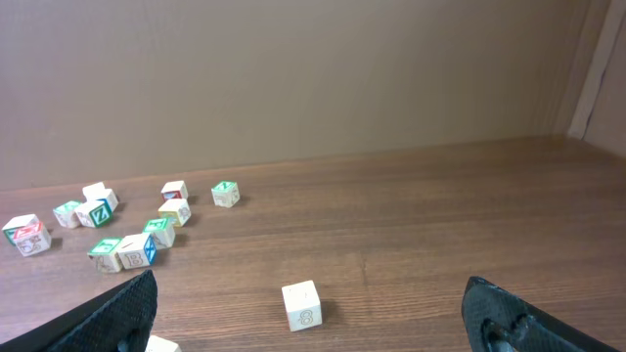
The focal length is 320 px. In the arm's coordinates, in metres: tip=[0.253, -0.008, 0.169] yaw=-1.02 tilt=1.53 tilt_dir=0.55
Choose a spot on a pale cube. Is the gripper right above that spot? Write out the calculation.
Pale cube: at (303, 306)
Going straight down, the gripper lands: below the picture
Offset right in the picture ~ -0.019 m
Offset up in the picture ~ 0.128 m
Picture right, in the arm's axes = (cos(yaw), sin(yaw)) = (cos(-1.02), sin(-1.02)) = (0.523, -0.852)
Picture up, in the arm's axes = (-sin(yaw), cos(yaw)) = (0.852, 0.523)
Move = offset right * picture right + offset up * picture up = -0.019 * (0.523, -0.852) + 0.128 * (0.852, 0.523) = (0.099, 0.083) m
Target = tip + move = (0.253, -0.008) + (0.099, 0.083) = (0.352, 0.075) m
Distance to move = sqrt(0.099**2 + 0.083**2) = 0.129 m
Lined up (within 0.02 m)? 0.129 >= 0.02, so no
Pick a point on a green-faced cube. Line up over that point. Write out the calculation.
Green-faced cube: at (225, 191)
Going straight down, the gripper lands: below the picture
Offset right in the picture ~ -0.144 m
Offset up in the picture ~ 0.352 m
Picture right, in the arm's axes = (cos(yaw), sin(yaw)) = (cos(-1.02), sin(-1.02)) = (0.523, -0.852)
Picture up, in the arm's axes = (-sin(yaw), cos(yaw)) = (0.852, 0.523)
Move = offset right * picture right + offset up * picture up = -0.144 * (0.523, -0.852) + 0.352 * (0.852, 0.523) = (0.225, 0.307) m
Target = tip + move = (0.253, -0.008) + (0.225, 0.307) = (0.478, 0.299) m
Distance to move = sqrt(0.225**2 + 0.307**2) = 0.381 m
Lined up before the move (within 0.02 m)? 0.381 >= 0.02, so no
